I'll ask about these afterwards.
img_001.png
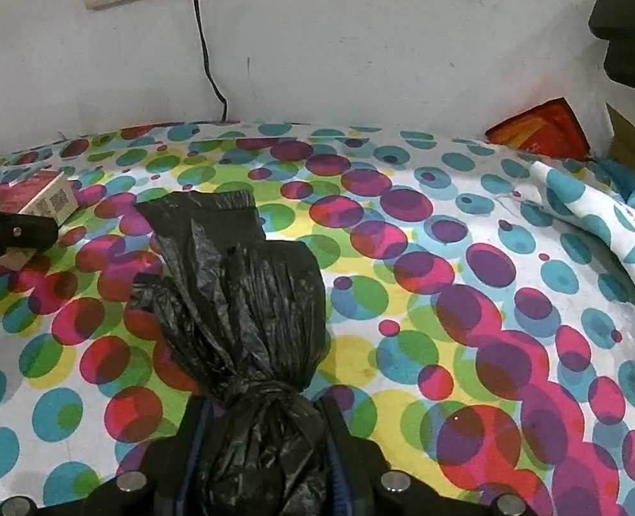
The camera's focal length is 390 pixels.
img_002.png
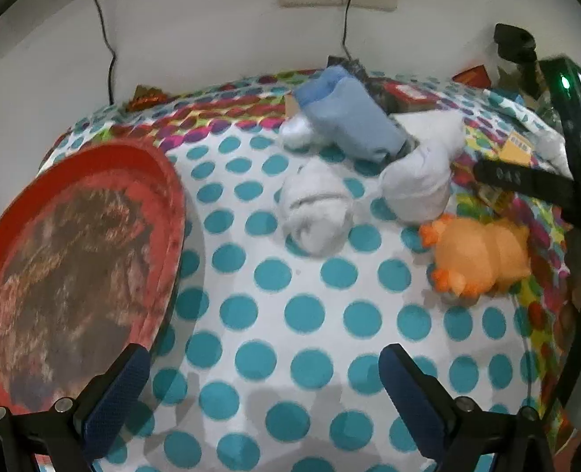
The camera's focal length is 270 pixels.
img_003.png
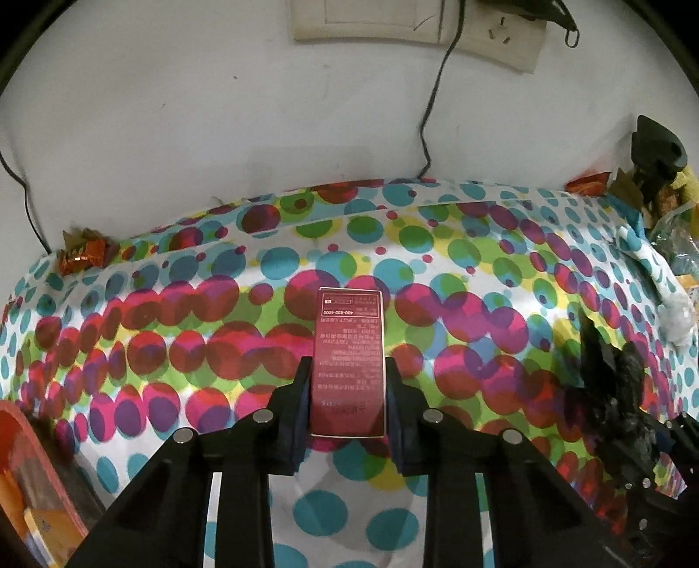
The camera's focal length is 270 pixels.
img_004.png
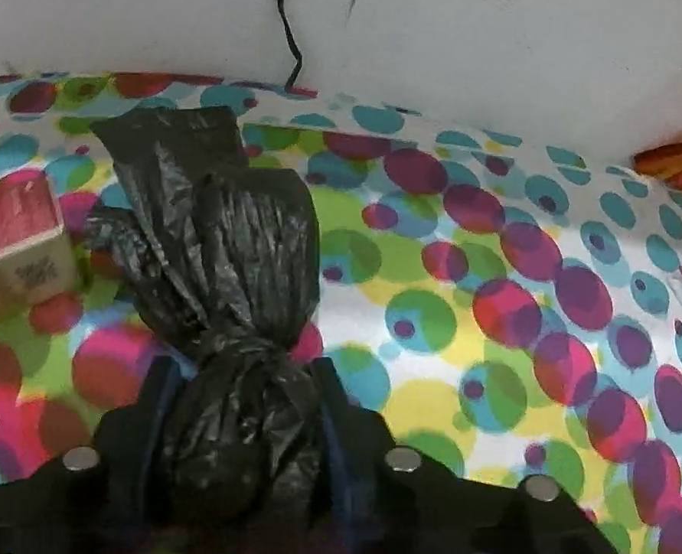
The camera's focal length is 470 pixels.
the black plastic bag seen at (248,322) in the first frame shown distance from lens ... 10.9cm.
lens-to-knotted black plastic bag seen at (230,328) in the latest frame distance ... 10.7cm.
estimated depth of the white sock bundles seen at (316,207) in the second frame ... 17.0cm.
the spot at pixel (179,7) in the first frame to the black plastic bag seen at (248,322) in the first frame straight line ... 24.5cm.
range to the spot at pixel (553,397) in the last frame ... 14.1cm.
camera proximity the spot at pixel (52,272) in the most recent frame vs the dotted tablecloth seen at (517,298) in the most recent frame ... The spot at pixel (52,272) in the most recent frame.
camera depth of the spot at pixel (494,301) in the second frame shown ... 15.5cm.
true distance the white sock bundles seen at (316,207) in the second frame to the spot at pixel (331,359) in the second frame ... 9.2cm.
